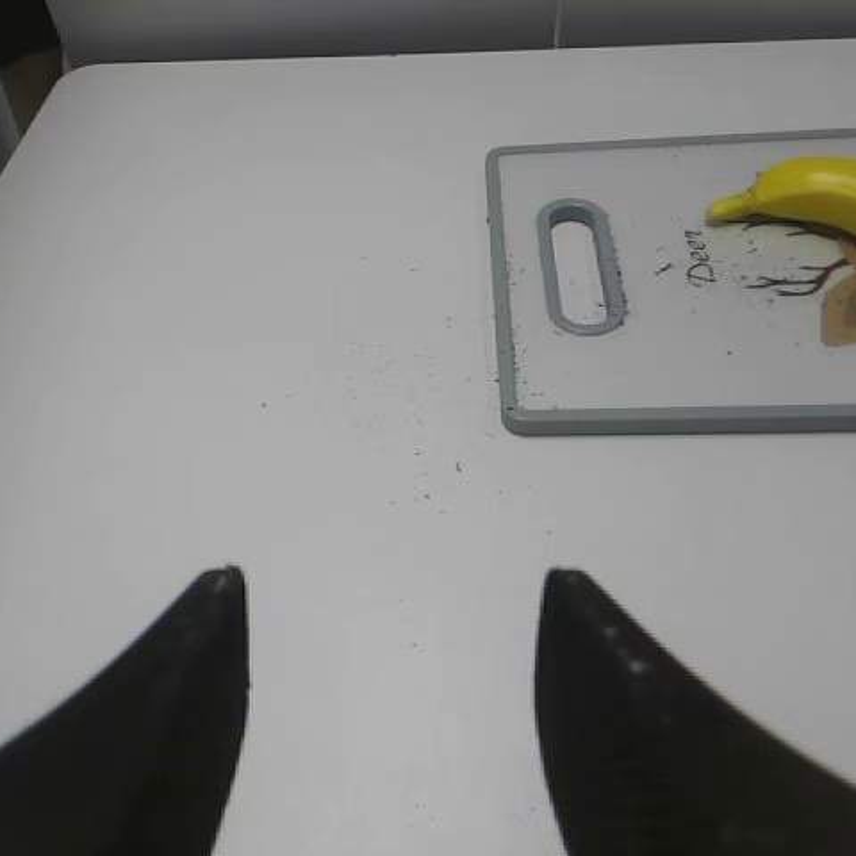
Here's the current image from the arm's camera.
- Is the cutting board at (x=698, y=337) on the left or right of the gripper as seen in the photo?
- right
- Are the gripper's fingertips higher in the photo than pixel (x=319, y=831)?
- yes
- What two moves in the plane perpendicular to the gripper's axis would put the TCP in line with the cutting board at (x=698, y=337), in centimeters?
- right by 15.7 centimetres, down by 5.2 centimetres
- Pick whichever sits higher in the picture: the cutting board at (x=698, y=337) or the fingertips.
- the cutting board at (x=698, y=337)
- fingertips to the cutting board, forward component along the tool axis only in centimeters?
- 32.2 centimetres
